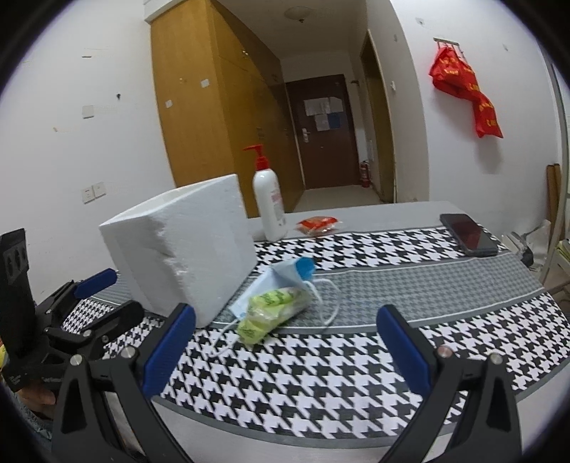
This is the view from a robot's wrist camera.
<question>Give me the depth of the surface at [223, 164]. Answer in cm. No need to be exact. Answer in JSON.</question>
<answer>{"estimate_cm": 144}</answer>
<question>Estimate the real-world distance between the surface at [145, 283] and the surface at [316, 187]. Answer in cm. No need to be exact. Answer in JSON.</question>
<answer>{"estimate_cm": 388}</answer>
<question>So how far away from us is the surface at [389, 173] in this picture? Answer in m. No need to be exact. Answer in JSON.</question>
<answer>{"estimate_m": 2.47}</answer>
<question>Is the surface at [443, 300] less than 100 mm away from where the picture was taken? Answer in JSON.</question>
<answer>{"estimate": false}</answer>
